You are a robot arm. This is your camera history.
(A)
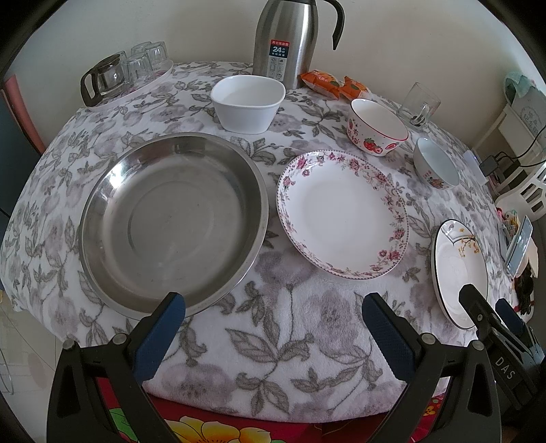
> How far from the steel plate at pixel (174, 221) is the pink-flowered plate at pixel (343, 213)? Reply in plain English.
Looks like 208mm.
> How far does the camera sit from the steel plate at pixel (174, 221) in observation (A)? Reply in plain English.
The camera is 228mm from the steel plate at pixel (174, 221) in observation (A).
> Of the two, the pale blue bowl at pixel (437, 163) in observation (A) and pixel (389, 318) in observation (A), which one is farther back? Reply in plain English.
That's the pale blue bowl at pixel (437, 163) in observation (A).
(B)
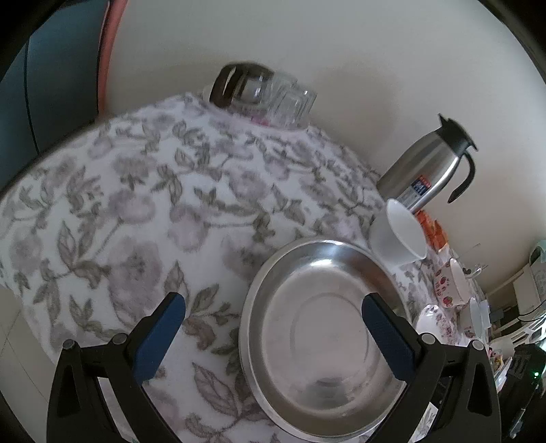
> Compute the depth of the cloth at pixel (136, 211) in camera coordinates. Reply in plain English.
It's about 199mm away.
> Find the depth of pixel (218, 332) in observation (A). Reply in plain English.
188mm or so.
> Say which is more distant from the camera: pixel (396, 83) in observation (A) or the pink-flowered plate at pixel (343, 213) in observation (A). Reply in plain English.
Pixel (396, 83) in observation (A) is deeper.
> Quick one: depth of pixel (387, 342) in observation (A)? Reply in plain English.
The depth is 74mm.
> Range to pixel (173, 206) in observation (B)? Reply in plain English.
Somewhere near 222mm.
